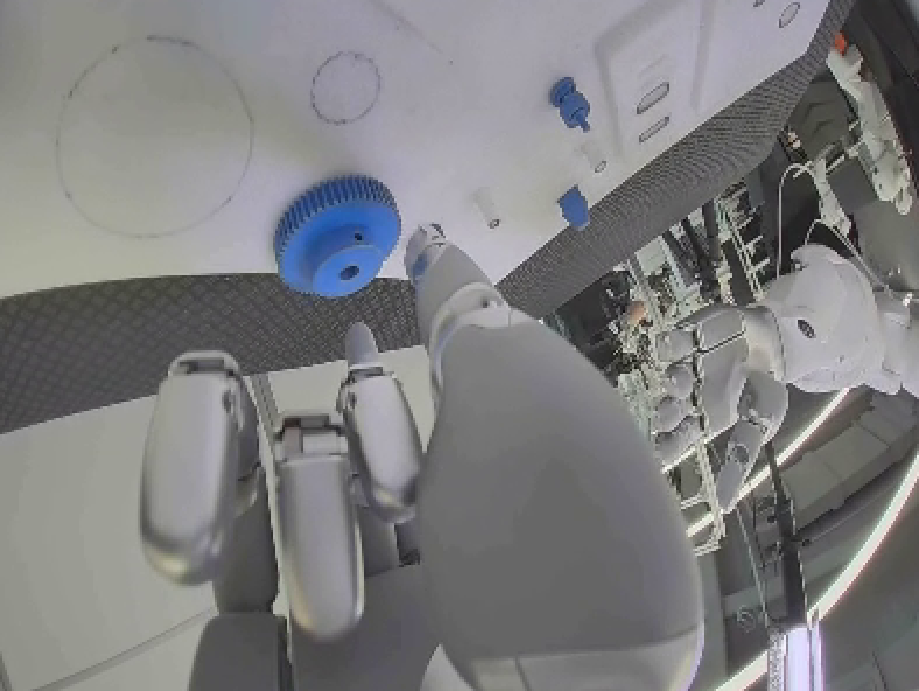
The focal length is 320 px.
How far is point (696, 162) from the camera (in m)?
0.28
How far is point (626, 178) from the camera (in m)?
0.25
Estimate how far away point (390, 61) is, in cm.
8.4
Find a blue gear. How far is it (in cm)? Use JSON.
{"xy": [339, 234], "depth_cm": 12.5}
